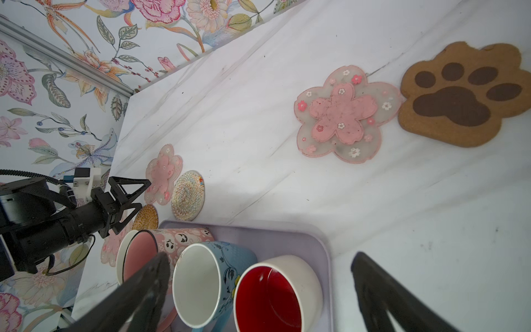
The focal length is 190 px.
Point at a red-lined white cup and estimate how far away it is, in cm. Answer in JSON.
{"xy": [279, 292], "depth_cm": 25.9}
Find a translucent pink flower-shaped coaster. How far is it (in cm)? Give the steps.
Position in the image: (341, 111)
Opposite edges: (321, 156), (363, 72)
Apparent size = √((363 - 321)² + (156 - 72)²) = 94 px
Physical size ≈ 13.9 cm
Depth = focal length · physical size / apparent size = 190 · 13.9 / 94 = 28.1 cm
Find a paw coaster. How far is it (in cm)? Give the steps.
Position in the image: (465, 89)
Opposite edges: (462, 146), (467, 45)
Apparent size = √((467 - 462)² + (146 - 45)²) = 101 px
Physical size ≈ 12.3 cm
Depth = focal length · physical size / apparent size = 190 · 12.3 / 101 = 23.1 cm
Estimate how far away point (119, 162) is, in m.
0.646
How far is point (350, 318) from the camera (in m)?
0.221
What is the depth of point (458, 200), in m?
0.201
